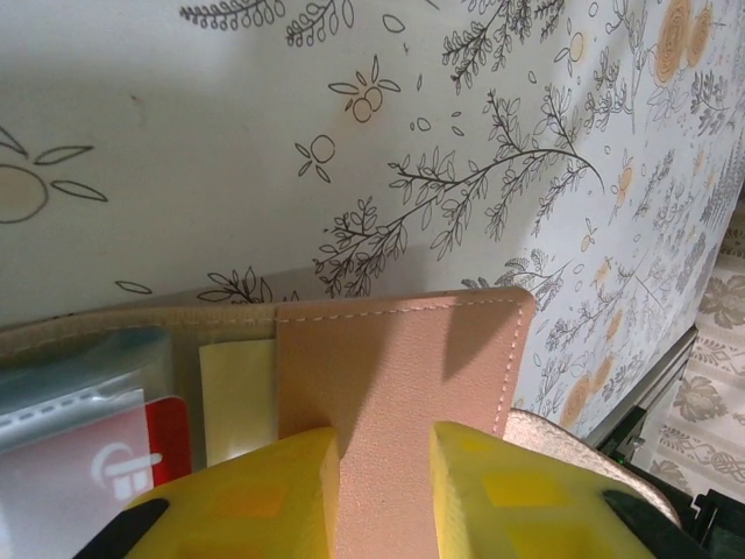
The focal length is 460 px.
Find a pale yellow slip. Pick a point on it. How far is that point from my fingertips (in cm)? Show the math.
Where the fingertips would meet: pixel (385, 446), depth ≈ 9.4 cm
Pale yellow slip: pixel (239, 397), depth ≈ 8.3 cm
Forward = object depth − fingertip depth = 8.3 − 9.4 = -1.1 cm
Right of the fingertips ≈ -2.7 cm
Down from the fingertips ≈ -1.3 cm
Distance = √(forward² + right² + down²) = √((-1.1)² + (-2.7)² + (-1.3)²) = 3.2 cm
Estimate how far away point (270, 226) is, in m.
0.089
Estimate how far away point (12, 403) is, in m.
0.056
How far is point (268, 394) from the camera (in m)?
0.085
